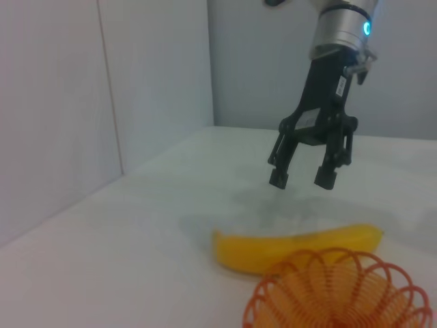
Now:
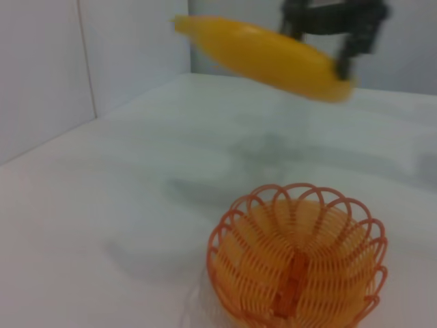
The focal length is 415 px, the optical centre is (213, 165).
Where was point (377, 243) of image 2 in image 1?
[421, 314]
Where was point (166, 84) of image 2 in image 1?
[190, 138]
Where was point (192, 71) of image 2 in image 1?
[214, 123]
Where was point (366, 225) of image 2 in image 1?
[407, 292]
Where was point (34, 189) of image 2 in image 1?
[63, 254]
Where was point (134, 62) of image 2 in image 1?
[159, 119]
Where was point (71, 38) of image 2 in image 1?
[99, 102]
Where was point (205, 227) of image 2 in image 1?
[236, 293]
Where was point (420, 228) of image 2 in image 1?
out of view
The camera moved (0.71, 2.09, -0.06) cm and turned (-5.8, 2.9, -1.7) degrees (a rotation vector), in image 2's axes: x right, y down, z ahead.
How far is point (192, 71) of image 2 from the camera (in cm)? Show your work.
Match in image 1: (214, 123)
Lens distortion: small
Without the rotation = (214, 123) rotated by (5.8, -2.9, 1.7) degrees = (195, 80)
Disparity in y = 80 − 71 = 9 px, too small to triangulate
Depth ≈ 102.9 cm
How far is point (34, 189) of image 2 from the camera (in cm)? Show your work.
Match in image 1: (63, 254)
Lens distortion: small
Without the rotation = (63, 254) rotated by (5.8, -2.9, 1.7) degrees = (39, 207)
Disparity in y = 207 − 189 = 18 px
Pixels from centre = 207 − 165 = 42 px
Depth = (focal length × move down − pixels from centre × move ahead) ÷ disparity = (415 × 2.09 − 42 × (-0.06)) ÷ 18 = (867.35 − (-2.52)) ÷ 18 = 869.87 ÷ 18 = 48.3 cm
